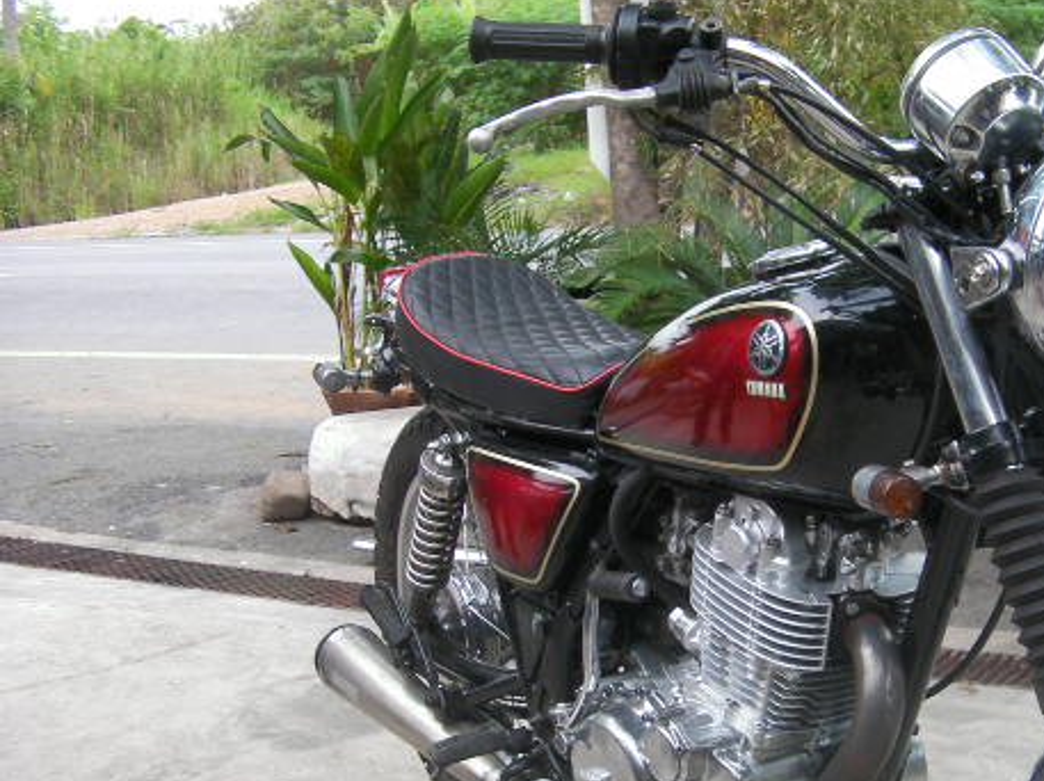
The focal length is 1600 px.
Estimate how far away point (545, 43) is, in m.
1.322
